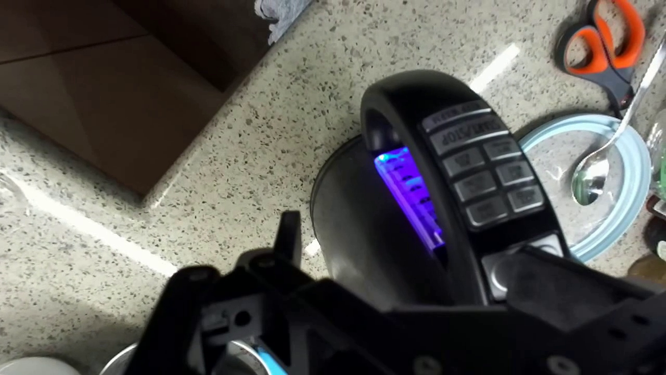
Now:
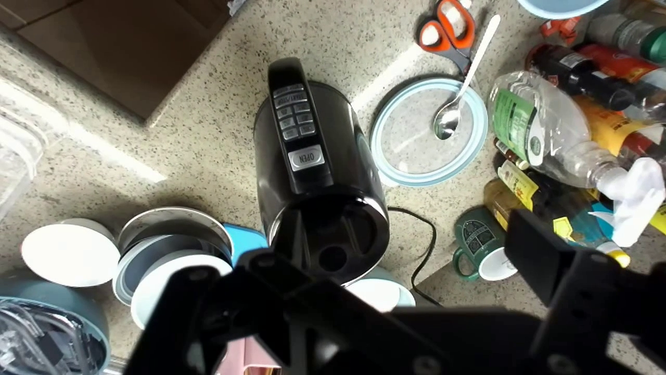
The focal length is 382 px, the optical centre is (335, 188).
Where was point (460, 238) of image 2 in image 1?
hidden
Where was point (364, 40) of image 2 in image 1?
[480, 62]
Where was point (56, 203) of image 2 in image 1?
[1, 334]
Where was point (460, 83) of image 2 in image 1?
[613, 121]
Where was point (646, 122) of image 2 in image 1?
out of view
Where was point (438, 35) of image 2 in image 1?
[586, 50]
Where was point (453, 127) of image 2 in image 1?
[601, 185]
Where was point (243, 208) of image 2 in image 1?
hidden
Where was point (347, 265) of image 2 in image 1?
out of view
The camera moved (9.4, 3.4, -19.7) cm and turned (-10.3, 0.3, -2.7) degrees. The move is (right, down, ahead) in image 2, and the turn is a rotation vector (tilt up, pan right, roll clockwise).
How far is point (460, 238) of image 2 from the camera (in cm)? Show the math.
Same point in image 1: hidden, so can't triangulate
Depth: about 71.6 cm
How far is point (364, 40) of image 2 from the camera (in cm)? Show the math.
Same point in image 1: (480, 62)
Lens distortion: small
Corrected for the turn = (480, 62) rotated by (10.3, -0.3, 2.7) degrees = (497, -12)
Disparity in x = 497 - 364 = 133 px
Pixels from centre = 497 - 335 = 162 px
Depth = (focal length * move right - pixels from centre * move ahead) / disparity = (382 * 9.4 - 162 * (-19.7)) / 133 = (3590.8 - (-3191.4)) / 133 = 6782.2 / 133 = 51.0 cm
